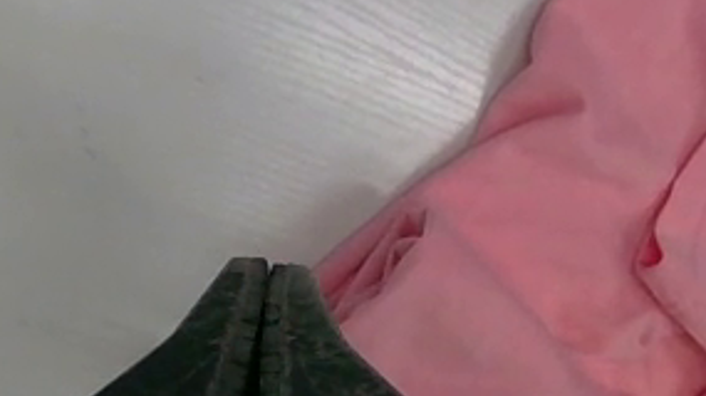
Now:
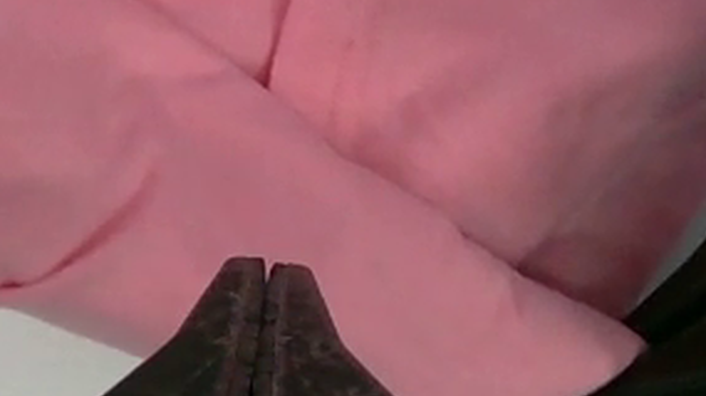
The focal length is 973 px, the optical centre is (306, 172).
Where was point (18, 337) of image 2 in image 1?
out of view
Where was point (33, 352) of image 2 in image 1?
out of view
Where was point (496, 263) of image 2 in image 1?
out of view
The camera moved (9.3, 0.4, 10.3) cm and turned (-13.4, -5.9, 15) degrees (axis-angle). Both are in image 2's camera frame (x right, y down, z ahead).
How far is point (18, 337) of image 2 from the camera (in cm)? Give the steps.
Match in image 1: out of view, so can't triangulate
Depth ~ 24.3 cm
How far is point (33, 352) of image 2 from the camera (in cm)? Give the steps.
Match in image 1: out of view, so can't triangulate
Depth ~ 24.6 cm
